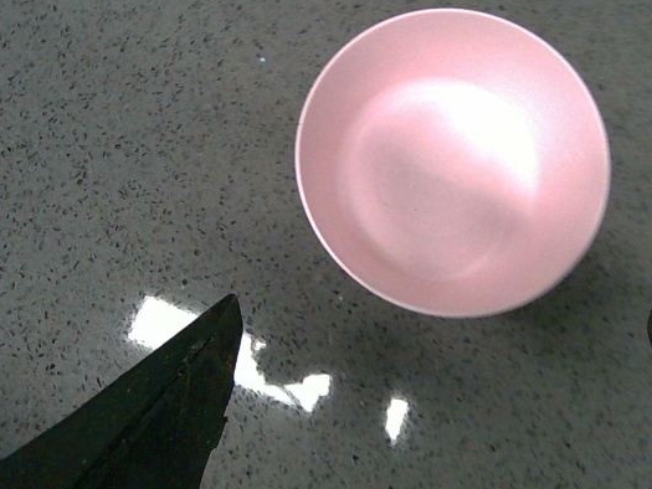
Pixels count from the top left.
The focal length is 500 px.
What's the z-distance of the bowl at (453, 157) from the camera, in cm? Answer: Roughly 23.2 centimeters.
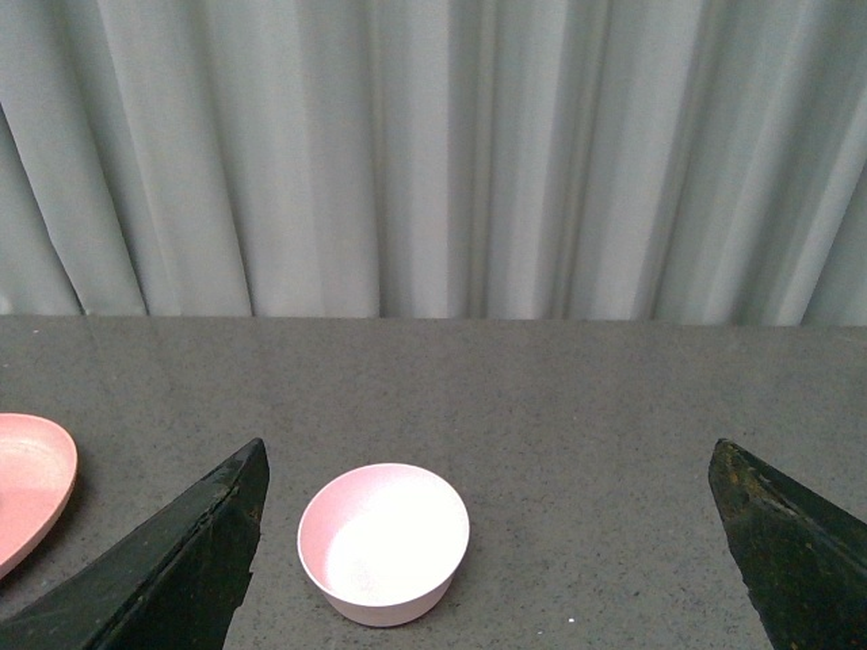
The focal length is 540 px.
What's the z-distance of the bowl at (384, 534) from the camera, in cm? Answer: Roughly 43.2 centimeters.
